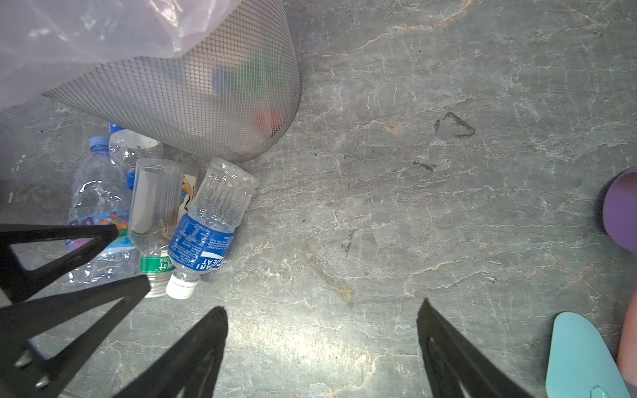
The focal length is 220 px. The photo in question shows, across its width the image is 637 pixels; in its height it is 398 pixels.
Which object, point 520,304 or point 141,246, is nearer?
point 520,304

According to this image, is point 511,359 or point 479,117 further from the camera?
point 479,117

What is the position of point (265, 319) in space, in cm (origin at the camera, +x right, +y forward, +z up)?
(-7.2, 28.6, -15.4)

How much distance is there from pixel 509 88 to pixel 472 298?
254mm

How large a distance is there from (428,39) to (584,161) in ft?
0.785

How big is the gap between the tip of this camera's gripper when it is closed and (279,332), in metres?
0.226

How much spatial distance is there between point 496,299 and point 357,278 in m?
0.156

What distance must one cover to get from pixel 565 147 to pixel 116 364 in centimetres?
63.7

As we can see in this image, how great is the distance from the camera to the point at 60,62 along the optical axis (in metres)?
0.100

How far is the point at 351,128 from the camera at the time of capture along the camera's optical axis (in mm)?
314

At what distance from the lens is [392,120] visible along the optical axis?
1.008ft

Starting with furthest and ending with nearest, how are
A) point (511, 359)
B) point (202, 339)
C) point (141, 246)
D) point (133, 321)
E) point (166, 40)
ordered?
1. point (133, 321)
2. point (141, 246)
3. point (511, 359)
4. point (166, 40)
5. point (202, 339)

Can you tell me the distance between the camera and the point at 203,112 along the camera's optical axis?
20.7 centimetres

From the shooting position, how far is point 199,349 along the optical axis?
7.4 centimetres

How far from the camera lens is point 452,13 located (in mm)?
322

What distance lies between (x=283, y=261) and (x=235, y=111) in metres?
0.181

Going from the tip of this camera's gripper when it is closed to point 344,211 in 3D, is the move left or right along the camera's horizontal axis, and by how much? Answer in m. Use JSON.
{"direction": "right", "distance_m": 0.031}

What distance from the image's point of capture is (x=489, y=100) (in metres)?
0.293

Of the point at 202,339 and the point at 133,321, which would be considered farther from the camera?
the point at 133,321

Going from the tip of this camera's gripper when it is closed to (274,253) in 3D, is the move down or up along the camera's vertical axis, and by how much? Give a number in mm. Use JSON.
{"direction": "down", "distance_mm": 27}

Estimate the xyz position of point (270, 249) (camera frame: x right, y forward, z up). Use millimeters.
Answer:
(-70, 302, -73)

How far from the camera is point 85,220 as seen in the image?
0.299 m

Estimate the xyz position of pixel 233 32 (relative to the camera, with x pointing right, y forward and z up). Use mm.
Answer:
(-68, 172, 115)

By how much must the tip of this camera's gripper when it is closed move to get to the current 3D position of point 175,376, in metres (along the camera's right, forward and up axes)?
(-0.040, -0.031, 0.002)

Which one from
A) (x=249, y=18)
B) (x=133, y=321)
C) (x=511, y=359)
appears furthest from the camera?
(x=133, y=321)

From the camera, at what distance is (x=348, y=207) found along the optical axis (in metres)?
0.296

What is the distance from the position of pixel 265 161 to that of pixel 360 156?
13.6 cm
